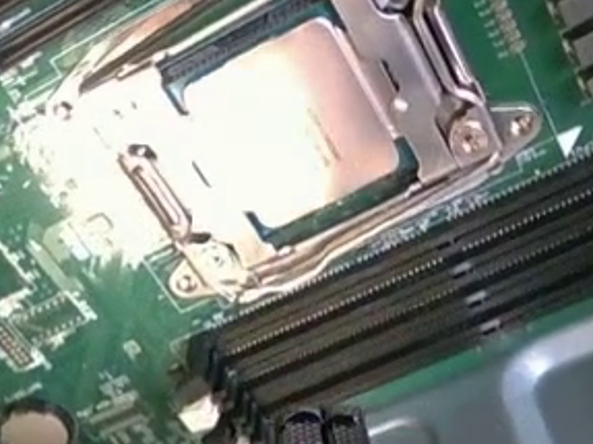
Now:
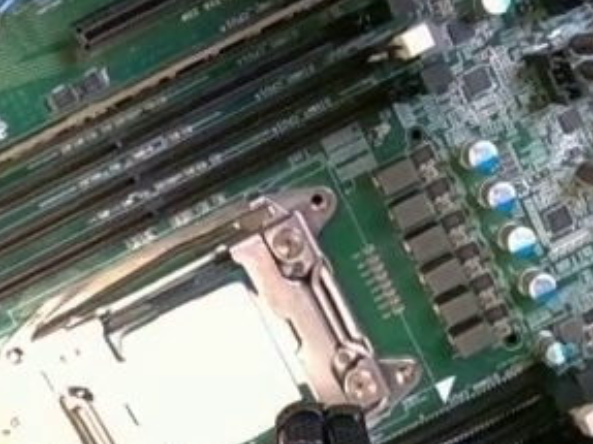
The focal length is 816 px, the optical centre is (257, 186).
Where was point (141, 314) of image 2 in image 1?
[206, 59]
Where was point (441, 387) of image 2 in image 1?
[563, 138]
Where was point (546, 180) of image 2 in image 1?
out of view
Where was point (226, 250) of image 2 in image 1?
out of view
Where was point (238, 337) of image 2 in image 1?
[322, 84]
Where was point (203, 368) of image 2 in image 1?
[281, 121]
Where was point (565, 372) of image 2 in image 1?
out of view
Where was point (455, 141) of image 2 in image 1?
out of view
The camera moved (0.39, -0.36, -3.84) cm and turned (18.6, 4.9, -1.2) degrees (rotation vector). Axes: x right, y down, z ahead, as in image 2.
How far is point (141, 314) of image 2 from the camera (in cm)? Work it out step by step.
Match in image 1: (206, 59)
Lens distortion: small
With the camera's turn undone = (206, 59) rotated by (-18.6, -4.9, 1.2) degrees = (134, 325)
Parallax in y = 325 - 314 = 11 px
Pixels from centre = 325 - 186 = 139 px
Depth = (focal length * move down - pixels from centre * move ahead) / parallax = (816 * (-0.36) - 139 * (-3.84)) / 11 = (-293.76 - (-533.76)) / 11 = 240 / 11 = 21.8 cm
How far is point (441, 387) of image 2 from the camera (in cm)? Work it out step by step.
Match in image 1: (563, 138)
Lens distortion: small
With the camera's turn undone = (563, 138) rotated by (-18.6, -4.9, 1.2) degrees = (493, 412)
Parallax in x = 493 - 441 = 52 px
Pixels from centre = 493 - 257 = 236 px
Depth = (focal length * move right - pixels from centre * move ahead) / parallax = (816 * 0.39 - 236 * (-3.84)) / 52 = (318.24 - (-906.24)) / 52 = 1224.48 / 52 = 23.5 cm
